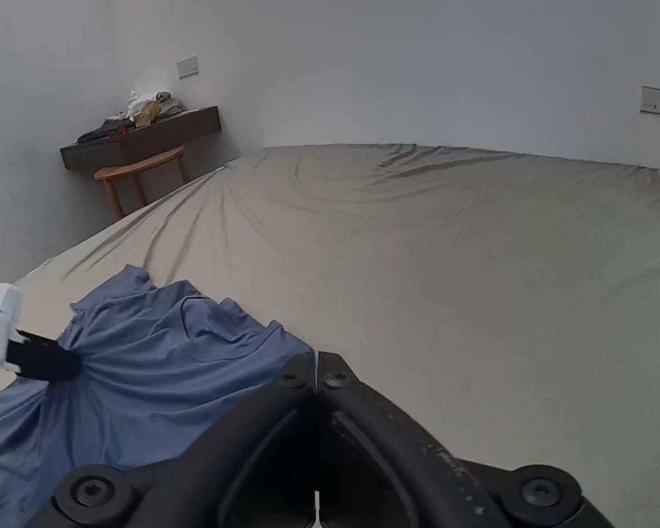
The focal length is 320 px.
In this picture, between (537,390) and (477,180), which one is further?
(477,180)

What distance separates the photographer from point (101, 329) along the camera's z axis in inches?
18.34

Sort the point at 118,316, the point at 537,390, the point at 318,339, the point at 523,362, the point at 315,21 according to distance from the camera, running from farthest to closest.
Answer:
1. the point at 315,21
2. the point at 118,316
3. the point at 318,339
4. the point at 523,362
5. the point at 537,390

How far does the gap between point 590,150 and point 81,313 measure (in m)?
1.55

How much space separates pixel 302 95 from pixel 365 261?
3.332 feet

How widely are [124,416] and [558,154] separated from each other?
4.523 ft

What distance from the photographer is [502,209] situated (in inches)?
26.91

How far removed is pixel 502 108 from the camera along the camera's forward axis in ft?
3.14

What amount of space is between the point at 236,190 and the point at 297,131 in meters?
0.56

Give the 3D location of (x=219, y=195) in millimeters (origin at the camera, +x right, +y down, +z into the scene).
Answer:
(-353, -213, 978)

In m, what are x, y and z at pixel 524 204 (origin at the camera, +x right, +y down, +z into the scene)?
(0.473, -0.130, 0.687)

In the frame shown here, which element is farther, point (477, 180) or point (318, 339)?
point (477, 180)

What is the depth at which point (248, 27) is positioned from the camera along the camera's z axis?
118.3 cm

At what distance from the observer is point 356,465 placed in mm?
76

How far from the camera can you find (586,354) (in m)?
0.33

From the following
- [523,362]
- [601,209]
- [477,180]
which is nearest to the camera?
[523,362]

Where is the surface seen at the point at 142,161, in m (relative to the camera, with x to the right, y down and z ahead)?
(-0.822, -0.424, 1.206)

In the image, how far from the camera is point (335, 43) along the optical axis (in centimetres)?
108.3

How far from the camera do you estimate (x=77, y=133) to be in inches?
60.77

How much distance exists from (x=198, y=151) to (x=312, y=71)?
904mm

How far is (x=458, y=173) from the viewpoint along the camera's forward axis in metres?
0.90

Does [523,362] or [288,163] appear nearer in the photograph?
[523,362]

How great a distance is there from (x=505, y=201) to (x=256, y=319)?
0.63 meters
